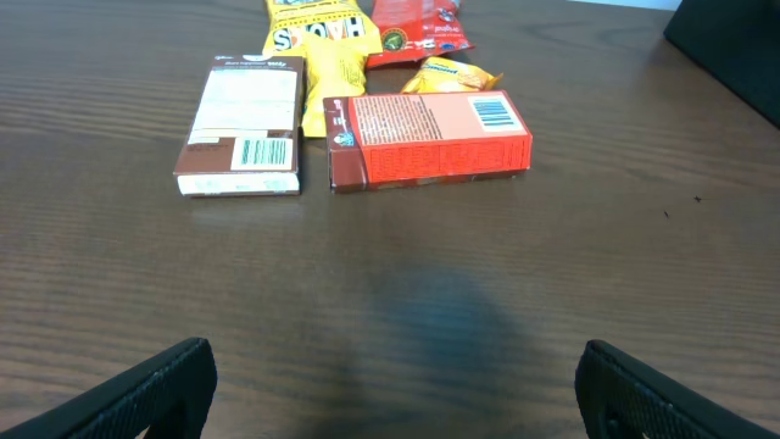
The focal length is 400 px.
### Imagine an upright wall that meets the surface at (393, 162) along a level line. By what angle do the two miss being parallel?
13 degrees

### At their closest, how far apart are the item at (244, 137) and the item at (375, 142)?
0.019 meters

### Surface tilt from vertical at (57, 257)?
90 degrees

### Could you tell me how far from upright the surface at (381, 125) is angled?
88 degrees

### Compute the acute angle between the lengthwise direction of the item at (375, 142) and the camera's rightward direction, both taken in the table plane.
11 degrees

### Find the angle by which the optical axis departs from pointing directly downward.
39 degrees

